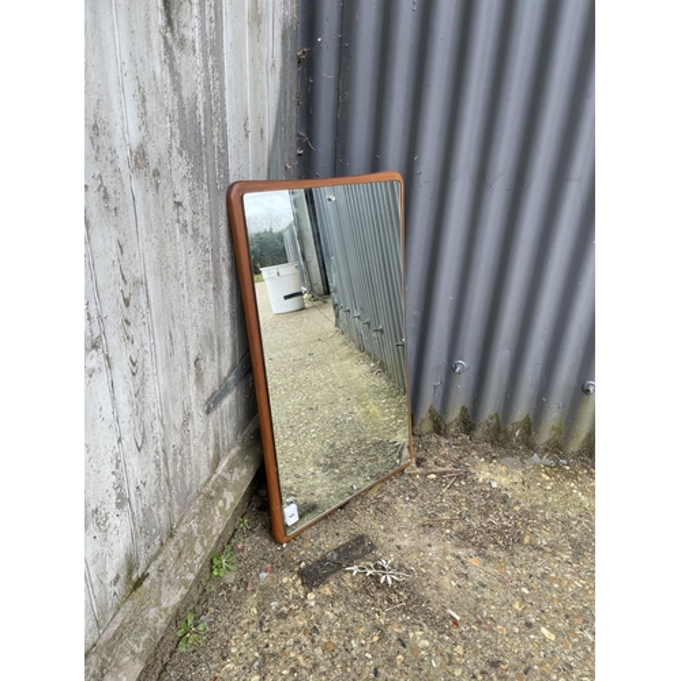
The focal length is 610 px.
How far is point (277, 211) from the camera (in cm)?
119.5
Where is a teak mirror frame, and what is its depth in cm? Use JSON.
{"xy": [256, 335], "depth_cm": 119.4}
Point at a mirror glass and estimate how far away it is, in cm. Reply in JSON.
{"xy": [328, 337], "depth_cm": 133.8}
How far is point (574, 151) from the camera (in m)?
1.415
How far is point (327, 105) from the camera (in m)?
1.479
